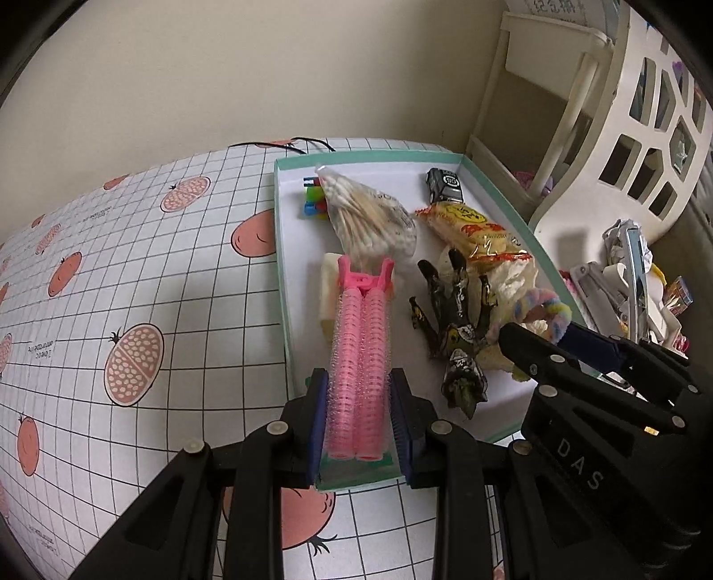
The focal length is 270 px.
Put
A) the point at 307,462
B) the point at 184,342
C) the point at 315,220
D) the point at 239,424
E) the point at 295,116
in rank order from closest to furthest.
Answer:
1. the point at 307,462
2. the point at 239,424
3. the point at 184,342
4. the point at 315,220
5. the point at 295,116

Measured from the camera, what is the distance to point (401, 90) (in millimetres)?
340

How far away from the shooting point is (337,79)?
0.315 m

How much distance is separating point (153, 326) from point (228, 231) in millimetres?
110

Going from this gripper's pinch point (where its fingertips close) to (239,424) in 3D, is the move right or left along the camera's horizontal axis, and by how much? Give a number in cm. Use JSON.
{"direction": "left", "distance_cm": 7.0}

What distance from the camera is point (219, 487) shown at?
0.202 feet

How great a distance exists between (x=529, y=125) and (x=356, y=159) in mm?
402

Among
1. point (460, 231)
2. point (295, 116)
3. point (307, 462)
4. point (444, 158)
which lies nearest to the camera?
point (307, 462)

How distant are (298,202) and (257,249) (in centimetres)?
6.6

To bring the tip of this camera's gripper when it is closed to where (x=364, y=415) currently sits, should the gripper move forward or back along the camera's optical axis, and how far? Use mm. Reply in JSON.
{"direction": "back", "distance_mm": 25}

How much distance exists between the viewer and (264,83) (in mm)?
300

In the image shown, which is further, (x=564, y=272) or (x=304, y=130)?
(x=304, y=130)

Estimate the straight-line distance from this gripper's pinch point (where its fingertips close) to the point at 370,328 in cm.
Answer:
2.6

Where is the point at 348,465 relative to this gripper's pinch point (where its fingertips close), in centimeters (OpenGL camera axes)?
(-0.4, -5.5, -0.7)

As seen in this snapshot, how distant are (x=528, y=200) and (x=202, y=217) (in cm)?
39.8

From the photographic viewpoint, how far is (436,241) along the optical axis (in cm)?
23.4

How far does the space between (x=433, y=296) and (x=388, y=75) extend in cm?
38.2

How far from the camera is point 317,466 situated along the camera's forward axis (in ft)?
0.242

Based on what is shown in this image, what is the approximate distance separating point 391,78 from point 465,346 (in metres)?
0.421

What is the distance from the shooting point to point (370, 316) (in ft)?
0.445

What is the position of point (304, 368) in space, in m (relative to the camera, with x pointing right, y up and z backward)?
(-0.032, -0.039, -0.168)

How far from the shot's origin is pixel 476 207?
0.886ft

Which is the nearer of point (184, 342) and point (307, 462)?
point (307, 462)

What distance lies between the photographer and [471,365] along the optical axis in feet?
0.484

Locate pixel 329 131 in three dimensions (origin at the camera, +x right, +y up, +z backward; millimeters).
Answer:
(-44, 296, -394)

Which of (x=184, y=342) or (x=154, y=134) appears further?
(x=154, y=134)

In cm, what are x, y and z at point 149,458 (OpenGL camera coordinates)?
(-13.6, -10.0, -12.1)
